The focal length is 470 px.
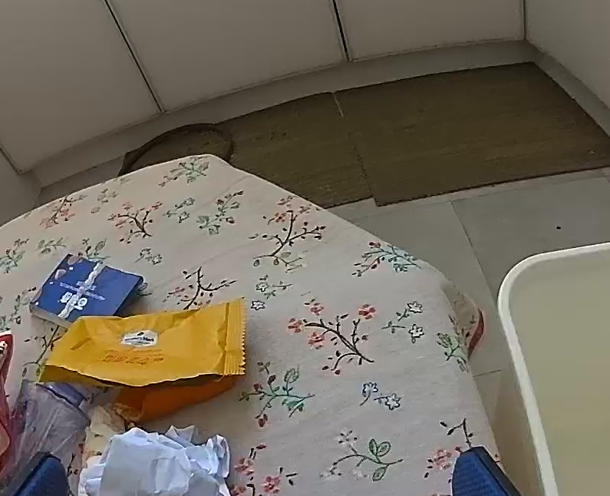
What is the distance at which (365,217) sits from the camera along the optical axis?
73.9 centimetres

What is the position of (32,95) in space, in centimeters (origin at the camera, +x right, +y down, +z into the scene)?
(-57.9, -35.9, 88.0)

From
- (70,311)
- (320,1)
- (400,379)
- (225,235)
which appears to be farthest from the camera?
(320,1)

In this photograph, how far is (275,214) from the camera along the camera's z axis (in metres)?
0.389

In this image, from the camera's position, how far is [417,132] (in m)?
0.866

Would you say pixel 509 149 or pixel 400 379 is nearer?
pixel 400 379

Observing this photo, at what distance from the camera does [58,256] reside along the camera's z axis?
0.394 metres

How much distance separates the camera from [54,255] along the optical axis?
39.7 centimetres

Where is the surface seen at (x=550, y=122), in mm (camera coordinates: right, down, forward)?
(478, -260, 816)

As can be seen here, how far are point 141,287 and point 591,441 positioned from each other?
0.402 m

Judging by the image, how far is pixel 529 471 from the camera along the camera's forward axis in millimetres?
210

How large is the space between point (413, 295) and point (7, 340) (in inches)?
10.78

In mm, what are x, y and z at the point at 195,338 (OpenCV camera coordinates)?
(-66, 54, 276)

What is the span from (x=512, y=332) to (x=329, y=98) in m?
0.850

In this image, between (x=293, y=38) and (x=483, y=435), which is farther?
(x=293, y=38)

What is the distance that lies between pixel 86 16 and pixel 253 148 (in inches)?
17.42

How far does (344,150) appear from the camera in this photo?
2.859 feet

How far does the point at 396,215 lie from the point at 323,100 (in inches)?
16.14

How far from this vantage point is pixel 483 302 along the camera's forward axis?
1.936ft

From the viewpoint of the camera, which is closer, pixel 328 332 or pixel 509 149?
pixel 328 332

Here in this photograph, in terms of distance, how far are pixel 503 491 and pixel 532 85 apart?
1.035m

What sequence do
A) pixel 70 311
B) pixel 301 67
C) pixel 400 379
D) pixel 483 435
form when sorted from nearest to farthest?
pixel 483 435 → pixel 400 379 → pixel 70 311 → pixel 301 67

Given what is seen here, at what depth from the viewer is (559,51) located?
78.6cm
